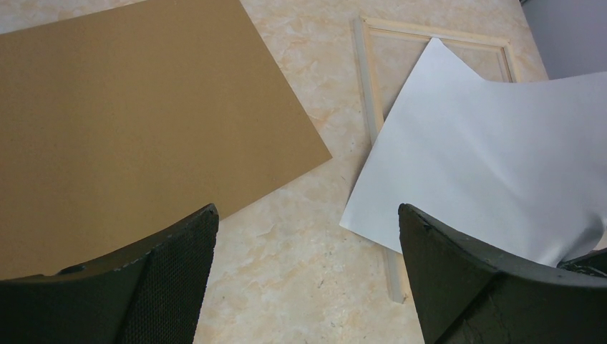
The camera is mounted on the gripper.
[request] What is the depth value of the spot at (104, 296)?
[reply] 2.6 inches
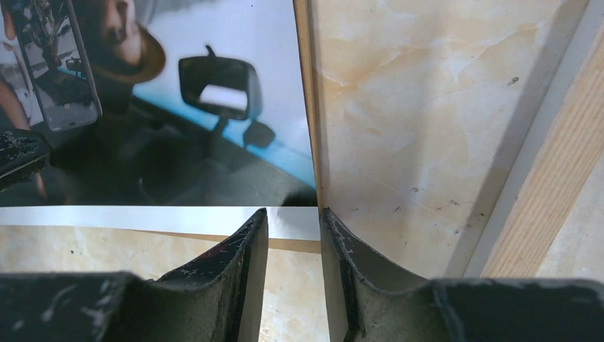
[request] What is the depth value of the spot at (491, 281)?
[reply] 1.3 inches
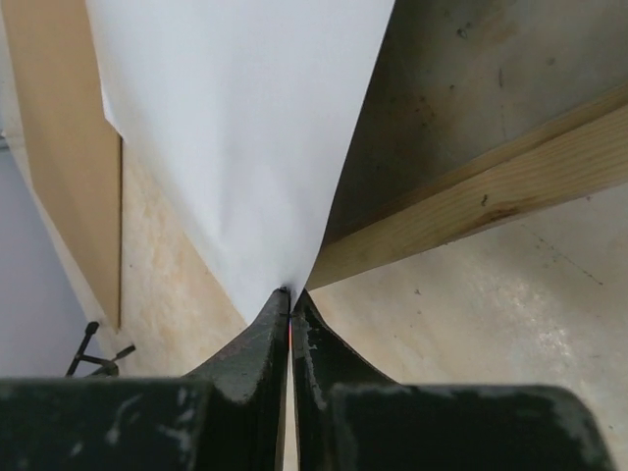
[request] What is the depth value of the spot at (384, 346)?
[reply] 7.6 inches
